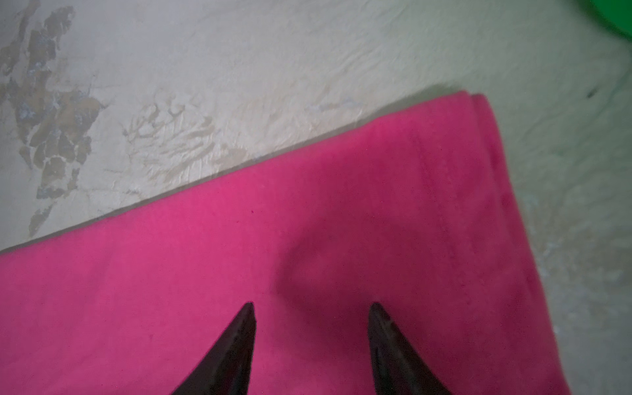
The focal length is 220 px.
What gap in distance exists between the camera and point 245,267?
11.7 centimetres

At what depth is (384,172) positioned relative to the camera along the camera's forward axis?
3.96 inches

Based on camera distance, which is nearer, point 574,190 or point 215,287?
point 574,190

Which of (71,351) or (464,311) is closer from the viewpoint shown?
(464,311)

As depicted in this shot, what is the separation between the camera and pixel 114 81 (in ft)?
0.519

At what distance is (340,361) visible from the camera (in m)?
0.102

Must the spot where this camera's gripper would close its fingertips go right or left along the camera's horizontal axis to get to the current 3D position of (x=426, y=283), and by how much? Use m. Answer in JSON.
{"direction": "right", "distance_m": 0.049}

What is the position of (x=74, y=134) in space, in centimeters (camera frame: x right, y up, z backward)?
(-18.0, 4.3, -16.7)

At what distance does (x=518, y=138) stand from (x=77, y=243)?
25.7 cm

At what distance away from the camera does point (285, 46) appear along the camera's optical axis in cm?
12.1

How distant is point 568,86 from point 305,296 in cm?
13.6

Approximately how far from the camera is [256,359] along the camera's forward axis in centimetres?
11.2

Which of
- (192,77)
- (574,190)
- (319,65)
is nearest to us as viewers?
(574,190)

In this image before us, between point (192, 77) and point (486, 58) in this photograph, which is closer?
point (486, 58)

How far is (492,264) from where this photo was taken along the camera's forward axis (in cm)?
8.8

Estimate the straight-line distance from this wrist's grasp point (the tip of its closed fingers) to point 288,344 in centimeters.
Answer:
2.6

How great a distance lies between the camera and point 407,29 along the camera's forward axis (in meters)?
0.104

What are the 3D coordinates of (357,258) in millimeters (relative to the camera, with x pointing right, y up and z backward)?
(21, -27, -102)

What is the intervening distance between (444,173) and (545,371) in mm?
77

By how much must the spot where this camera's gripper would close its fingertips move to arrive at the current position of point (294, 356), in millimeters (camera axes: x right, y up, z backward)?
(-8, -23, -13)

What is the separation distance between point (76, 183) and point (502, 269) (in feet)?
0.863

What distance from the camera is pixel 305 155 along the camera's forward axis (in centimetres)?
11.1

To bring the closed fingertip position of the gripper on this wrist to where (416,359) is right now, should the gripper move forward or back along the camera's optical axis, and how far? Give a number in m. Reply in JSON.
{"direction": "back", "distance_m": 0.029}

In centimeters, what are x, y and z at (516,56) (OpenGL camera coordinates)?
(8.4, 5.4, -9.1)

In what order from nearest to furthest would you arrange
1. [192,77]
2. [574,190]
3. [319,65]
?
[574,190] → [319,65] → [192,77]

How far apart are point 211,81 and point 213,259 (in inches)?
3.88

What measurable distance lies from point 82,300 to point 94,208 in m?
0.057
